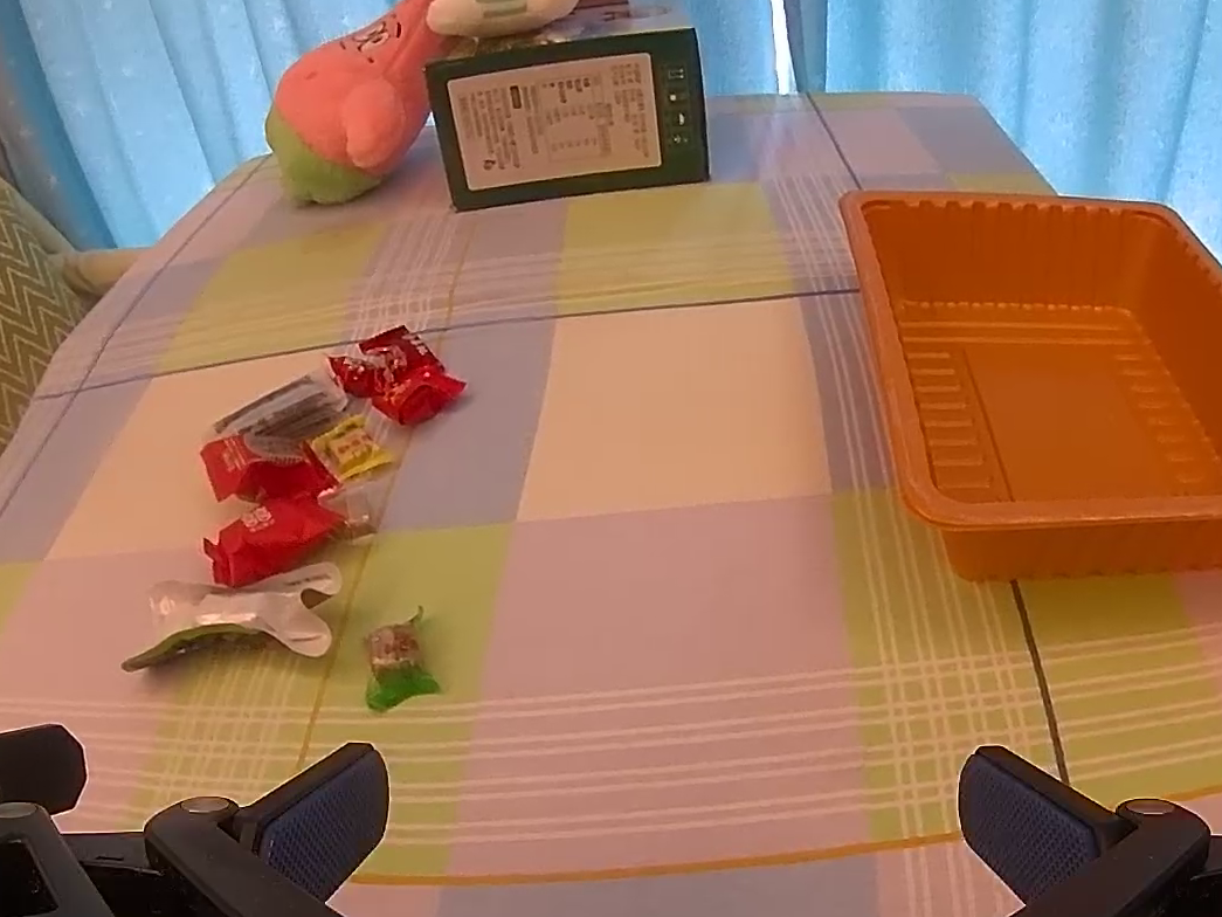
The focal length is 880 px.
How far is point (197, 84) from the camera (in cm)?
103.0
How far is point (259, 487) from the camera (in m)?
0.40
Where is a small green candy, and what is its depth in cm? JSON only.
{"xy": [400, 657], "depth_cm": 33.7}
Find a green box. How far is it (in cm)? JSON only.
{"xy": [578, 122], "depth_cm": 60.0}
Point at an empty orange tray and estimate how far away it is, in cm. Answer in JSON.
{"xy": [1110, 400], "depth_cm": 42.7}
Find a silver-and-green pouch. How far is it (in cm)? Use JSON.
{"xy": [237, 618], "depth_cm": 34.7}
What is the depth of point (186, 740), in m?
0.33
